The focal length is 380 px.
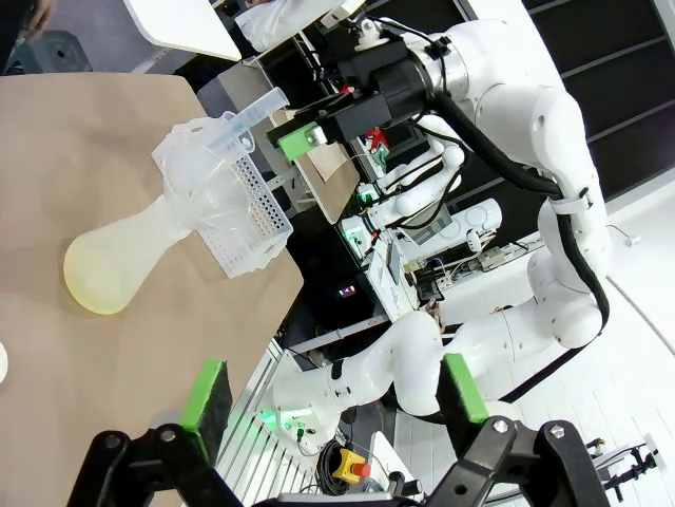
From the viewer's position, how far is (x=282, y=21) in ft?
6.411

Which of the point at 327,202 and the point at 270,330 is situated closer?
the point at 270,330

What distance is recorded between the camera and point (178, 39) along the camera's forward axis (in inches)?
33.81

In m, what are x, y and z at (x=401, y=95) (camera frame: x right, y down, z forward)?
(0.065, -0.165, 0.356)

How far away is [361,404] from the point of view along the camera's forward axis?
79.3 centimetres

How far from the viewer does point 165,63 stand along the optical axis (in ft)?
7.631

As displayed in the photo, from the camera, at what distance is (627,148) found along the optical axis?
11.877 ft

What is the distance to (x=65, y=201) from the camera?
0.397m

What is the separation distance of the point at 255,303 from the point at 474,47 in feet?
1.855

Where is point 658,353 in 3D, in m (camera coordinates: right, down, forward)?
(2.391, 0.693, 2.046)

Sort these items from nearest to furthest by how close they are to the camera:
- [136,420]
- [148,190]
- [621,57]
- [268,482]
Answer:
[136,420] < [148,190] < [268,482] < [621,57]

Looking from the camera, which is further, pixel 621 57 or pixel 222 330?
pixel 621 57

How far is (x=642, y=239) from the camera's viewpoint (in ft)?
10.275

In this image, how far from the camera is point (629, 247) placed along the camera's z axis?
10.464 feet

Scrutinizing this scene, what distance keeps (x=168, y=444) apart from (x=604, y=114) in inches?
199.41

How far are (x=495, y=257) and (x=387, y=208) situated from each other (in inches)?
123.13

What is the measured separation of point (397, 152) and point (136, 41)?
308.0 centimetres

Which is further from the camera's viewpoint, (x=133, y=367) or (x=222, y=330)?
(x=222, y=330)

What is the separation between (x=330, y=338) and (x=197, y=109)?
4.923 ft

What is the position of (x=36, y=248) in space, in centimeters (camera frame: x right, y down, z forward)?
(-33.9, -1.3, 33.6)

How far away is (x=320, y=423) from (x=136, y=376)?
50.8cm

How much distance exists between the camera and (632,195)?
3.733 metres

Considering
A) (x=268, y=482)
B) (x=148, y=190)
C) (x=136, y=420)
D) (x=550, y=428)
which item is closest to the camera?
(x=550, y=428)
